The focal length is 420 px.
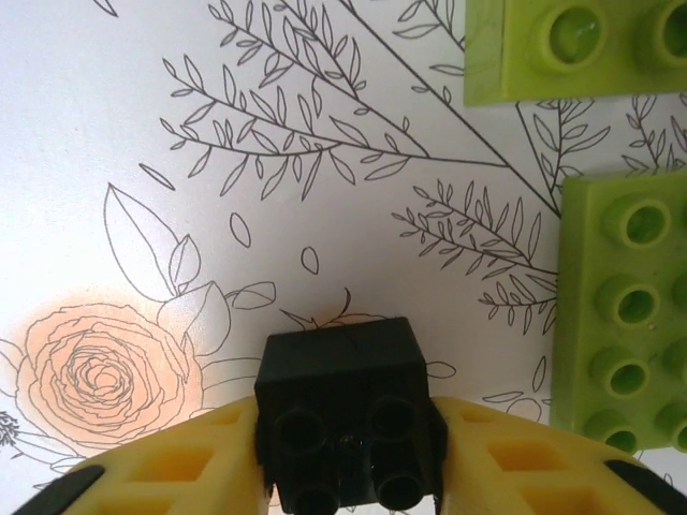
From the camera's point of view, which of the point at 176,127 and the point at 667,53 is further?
the point at 176,127

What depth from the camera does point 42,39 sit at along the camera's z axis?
74 millimetres

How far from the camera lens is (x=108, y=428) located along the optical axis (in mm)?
98

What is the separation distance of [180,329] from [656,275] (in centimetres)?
10.0

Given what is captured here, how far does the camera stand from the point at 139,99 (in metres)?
0.078

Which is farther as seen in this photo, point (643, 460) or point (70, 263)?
point (643, 460)

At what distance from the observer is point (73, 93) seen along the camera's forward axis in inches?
3.03

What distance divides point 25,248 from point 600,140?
11.9 cm

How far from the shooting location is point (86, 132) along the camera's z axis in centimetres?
7.9

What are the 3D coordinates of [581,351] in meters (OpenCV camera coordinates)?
(0.049, 0.020, 0.087)

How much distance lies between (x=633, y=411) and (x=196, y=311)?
0.098m

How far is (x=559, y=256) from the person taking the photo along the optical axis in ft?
0.296

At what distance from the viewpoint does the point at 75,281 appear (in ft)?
0.287

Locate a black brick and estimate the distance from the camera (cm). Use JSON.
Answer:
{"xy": [340, 385], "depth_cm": 7.7}

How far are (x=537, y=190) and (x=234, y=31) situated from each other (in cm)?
6.6

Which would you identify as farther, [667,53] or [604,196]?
[604,196]

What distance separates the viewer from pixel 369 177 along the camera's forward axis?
8.4cm

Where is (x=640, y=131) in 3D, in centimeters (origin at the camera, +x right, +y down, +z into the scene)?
(5.9, -2.5, 8.4)
